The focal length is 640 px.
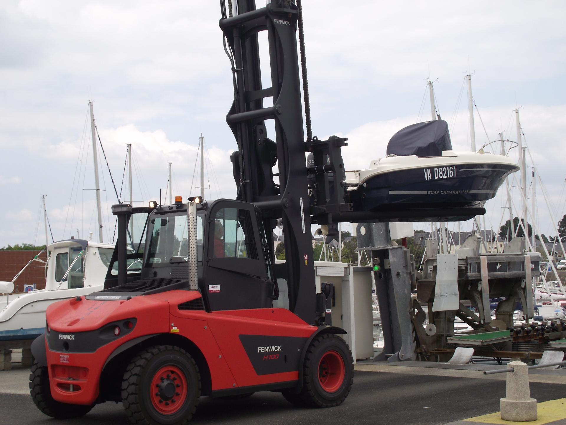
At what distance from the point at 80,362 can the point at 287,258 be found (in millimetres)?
3183

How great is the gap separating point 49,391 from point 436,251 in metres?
10.1

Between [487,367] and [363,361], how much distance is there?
8.67 ft

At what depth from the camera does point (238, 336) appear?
7.04 metres

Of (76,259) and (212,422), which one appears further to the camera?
(76,259)

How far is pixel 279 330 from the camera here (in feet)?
24.6

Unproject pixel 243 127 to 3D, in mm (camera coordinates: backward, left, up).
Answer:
(-8977, 558, 1188)

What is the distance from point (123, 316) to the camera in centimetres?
632

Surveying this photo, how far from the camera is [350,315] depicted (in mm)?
12586

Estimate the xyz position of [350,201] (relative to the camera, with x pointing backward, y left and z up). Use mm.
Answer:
(-10328, -1078, 182)

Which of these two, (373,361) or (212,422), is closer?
(212,422)

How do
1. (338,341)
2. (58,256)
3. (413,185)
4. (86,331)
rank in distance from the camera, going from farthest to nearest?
1. (58,256)
2. (413,185)
3. (338,341)
4. (86,331)

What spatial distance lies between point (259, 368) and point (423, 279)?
656 cm

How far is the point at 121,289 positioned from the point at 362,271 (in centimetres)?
672

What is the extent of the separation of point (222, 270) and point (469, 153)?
5.61 meters

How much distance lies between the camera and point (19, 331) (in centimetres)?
1291

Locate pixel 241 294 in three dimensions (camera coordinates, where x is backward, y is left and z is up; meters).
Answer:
(-7.36, 0.47, -0.94)

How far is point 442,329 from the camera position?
1312cm

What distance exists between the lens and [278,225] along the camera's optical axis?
922cm

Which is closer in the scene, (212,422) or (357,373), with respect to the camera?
(212,422)

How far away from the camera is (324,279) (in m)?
12.5

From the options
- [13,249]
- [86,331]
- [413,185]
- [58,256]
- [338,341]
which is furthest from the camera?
[13,249]

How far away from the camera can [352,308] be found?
41.3 feet
